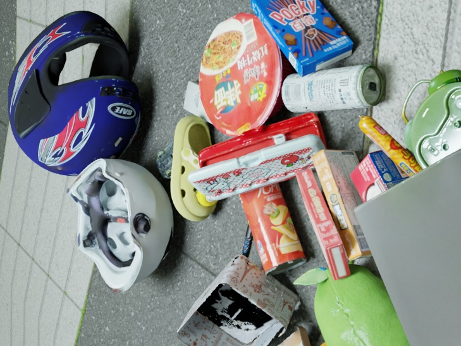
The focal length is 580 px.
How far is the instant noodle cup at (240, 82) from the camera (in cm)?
93.6
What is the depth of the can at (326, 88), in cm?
82.0
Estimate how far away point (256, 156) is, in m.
0.802
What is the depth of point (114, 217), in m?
1.085
